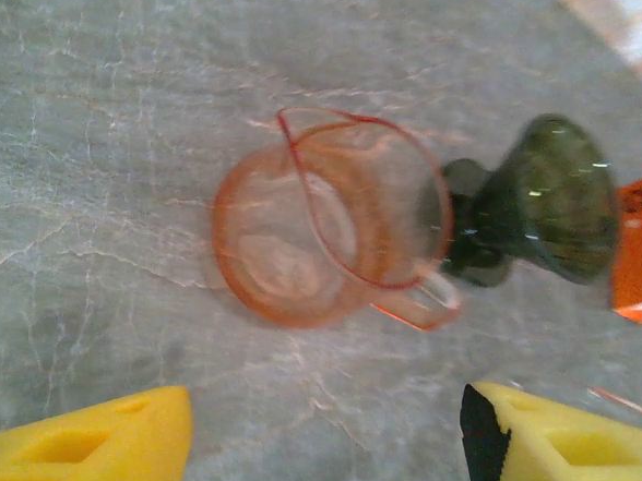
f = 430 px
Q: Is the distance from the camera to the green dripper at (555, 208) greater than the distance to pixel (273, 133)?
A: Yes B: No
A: A
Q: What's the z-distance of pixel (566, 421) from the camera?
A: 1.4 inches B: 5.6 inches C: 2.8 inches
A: C
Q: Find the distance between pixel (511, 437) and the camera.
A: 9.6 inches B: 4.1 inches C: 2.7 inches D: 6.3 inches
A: C
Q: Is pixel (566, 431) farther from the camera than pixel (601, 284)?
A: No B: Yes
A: A
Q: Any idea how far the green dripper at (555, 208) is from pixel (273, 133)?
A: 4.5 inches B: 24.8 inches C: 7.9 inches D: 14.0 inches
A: C
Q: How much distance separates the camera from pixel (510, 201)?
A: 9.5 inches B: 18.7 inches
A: A
